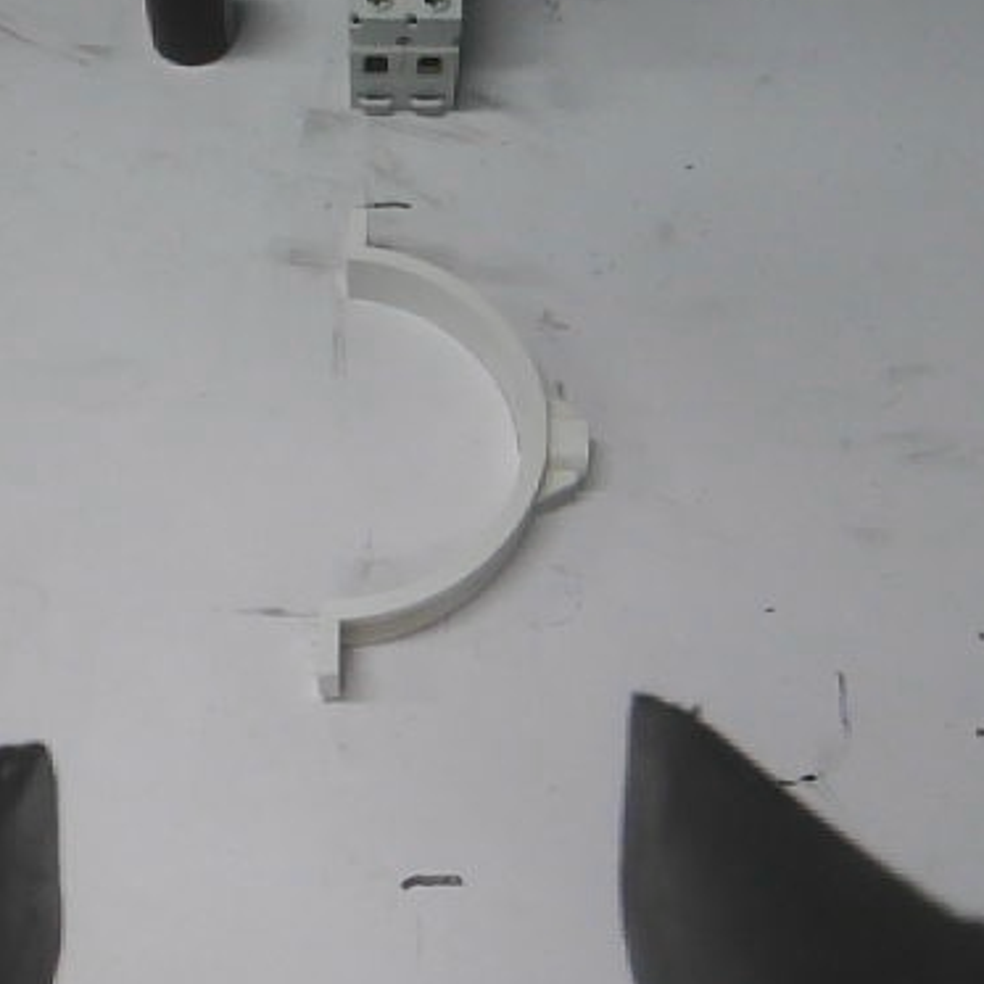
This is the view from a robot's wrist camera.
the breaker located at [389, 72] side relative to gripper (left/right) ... right
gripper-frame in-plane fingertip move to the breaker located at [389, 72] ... right 0.015 m / up 0.045 m
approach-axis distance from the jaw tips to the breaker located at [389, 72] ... 0.349 m
